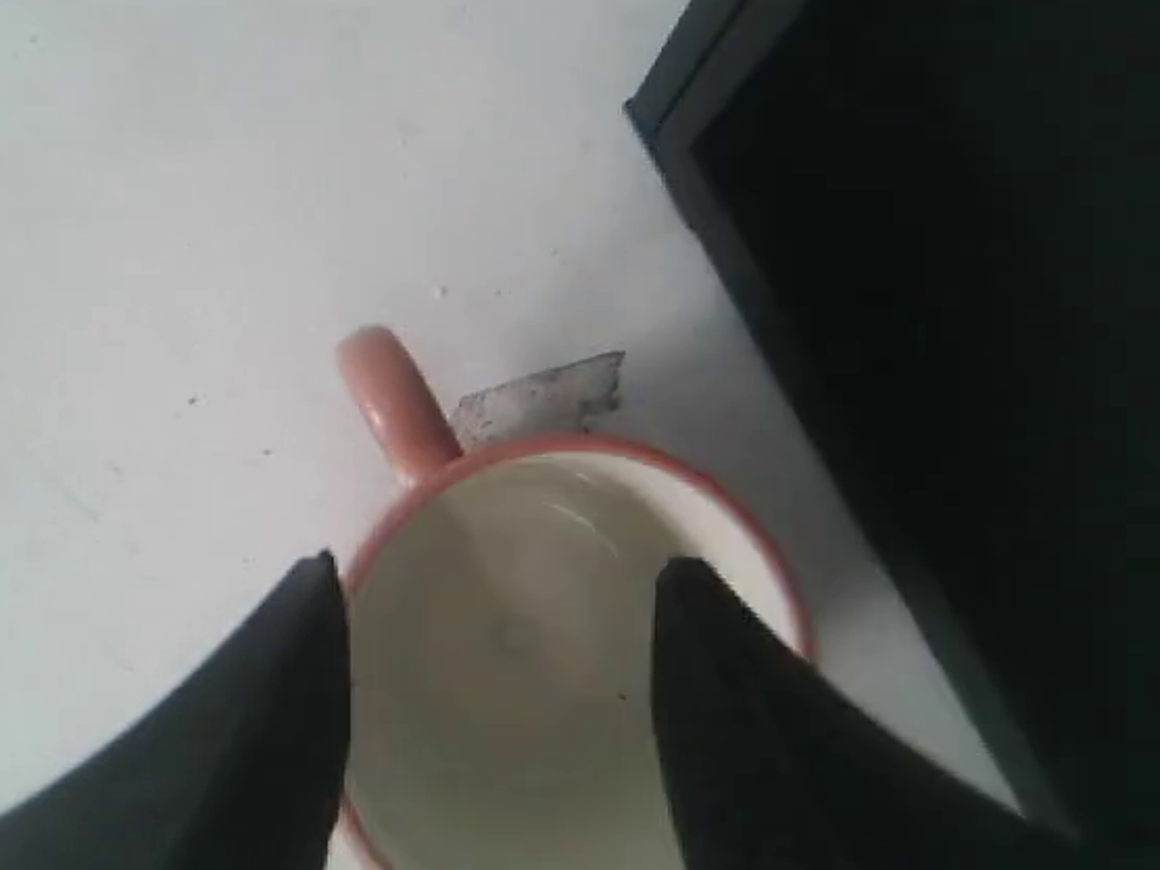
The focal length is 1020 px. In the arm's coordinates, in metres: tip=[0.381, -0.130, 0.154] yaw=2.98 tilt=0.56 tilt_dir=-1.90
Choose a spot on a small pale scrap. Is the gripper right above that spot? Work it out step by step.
Small pale scrap: at (564, 397)
Spot straight below the gripper: (443, 598)
Gap right in the image ≈ 0.032 m
Gap up in the image ≈ 0.051 m
Image right, in the arm's axes = (cos(yaw), sin(yaw)) = (cos(2.98), sin(2.98)) = (-0.987, 0.161)
Image up, in the arm's axes = (-sin(yaw), cos(yaw)) = (-0.161, -0.987)
Move = gap right × image right + gap up × image up = 0.032 × (-0.987, 0.161) + 0.051 × (-0.161, -0.987) = (-0.040, -0.045) m
Target = tip + move = (0.381, -0.130) + (-0.040, -0.045) = (0.341, -0.175) m
Distance to move = √((-0.040)² + (-0.045)²) = 0.060 m
Lined up (within 0.02 m)? 0.060 ≥ 0.02, so no
